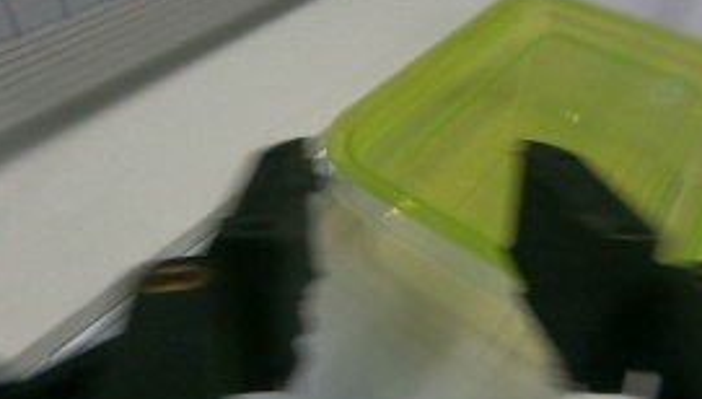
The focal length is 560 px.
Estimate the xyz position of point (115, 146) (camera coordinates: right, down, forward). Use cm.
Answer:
(-9.0, -2.0, 21.5)

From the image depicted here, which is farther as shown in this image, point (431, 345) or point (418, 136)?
point (418, 136)

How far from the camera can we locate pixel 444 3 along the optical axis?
30.4 centimetres

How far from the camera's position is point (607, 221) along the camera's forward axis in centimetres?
7.5

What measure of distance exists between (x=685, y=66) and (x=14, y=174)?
10.12 inches

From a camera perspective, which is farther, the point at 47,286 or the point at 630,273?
the point at 47,286

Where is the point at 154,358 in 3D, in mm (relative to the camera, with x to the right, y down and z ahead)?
(-20, 16, 59)

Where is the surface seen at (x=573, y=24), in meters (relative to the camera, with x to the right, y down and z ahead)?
(0.095, -0.075, 0.233)

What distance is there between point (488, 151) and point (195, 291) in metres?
0.19

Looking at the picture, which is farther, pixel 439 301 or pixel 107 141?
pixel 107 141

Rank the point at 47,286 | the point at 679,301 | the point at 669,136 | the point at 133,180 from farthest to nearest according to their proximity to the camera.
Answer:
the point at 669,136, the point at 133,180, the point at 47,286, the point at 679,301

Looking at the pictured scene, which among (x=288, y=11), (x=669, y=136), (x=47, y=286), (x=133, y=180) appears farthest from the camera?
(x=288, y=11)

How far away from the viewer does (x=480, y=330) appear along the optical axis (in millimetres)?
182

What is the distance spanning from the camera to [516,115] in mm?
260

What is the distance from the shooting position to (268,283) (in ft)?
0.25

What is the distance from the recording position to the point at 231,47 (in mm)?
266

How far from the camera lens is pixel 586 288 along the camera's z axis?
77 mm

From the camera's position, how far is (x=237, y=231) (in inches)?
3.02

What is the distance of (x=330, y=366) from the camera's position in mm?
173

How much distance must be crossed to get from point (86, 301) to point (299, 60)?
0.466 ft

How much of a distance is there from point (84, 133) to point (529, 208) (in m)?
0.19

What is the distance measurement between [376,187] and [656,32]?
0.14 m

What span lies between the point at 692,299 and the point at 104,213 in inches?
6.98
